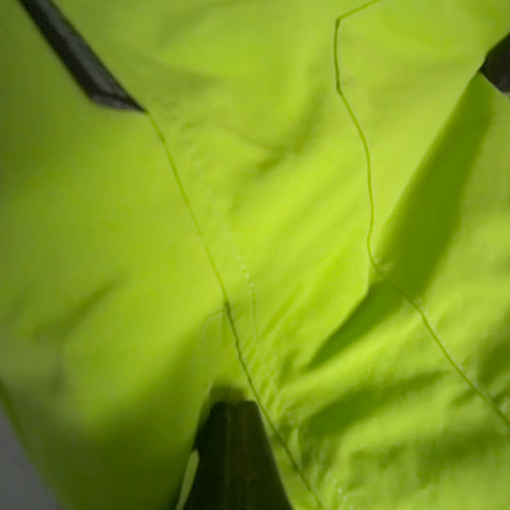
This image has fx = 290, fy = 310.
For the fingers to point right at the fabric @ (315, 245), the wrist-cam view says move up.
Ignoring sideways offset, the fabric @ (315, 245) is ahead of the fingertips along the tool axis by 3 cm.
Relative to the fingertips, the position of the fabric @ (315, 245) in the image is higher.
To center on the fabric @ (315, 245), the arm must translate right.
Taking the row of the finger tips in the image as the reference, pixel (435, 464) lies below it.
